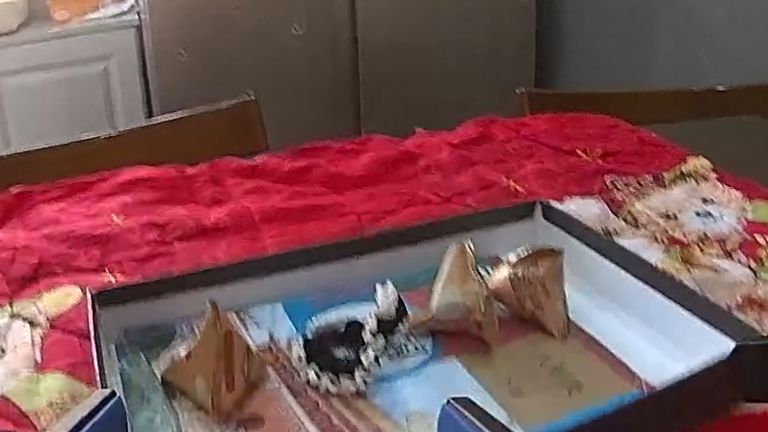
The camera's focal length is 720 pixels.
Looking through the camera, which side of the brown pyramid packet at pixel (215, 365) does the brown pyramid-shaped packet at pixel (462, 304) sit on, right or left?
Right.
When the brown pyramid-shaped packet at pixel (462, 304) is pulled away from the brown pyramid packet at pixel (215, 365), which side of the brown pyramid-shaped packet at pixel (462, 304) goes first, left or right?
Right.
